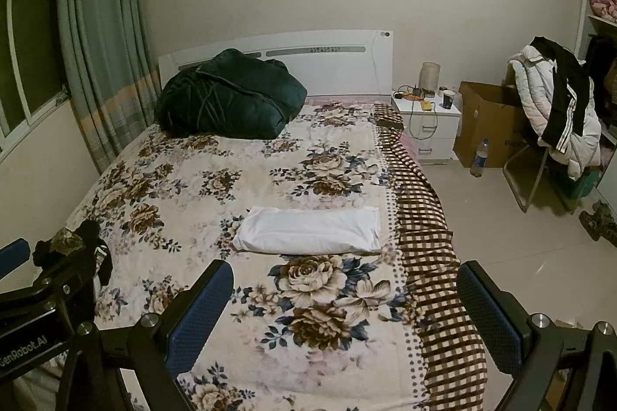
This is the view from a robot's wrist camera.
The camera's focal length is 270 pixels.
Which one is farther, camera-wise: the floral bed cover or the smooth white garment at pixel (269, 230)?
the smooth white garment
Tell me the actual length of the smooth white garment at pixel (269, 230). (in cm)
44.6 cm
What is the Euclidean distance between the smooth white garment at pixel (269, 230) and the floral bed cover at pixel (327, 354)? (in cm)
42.9 cm
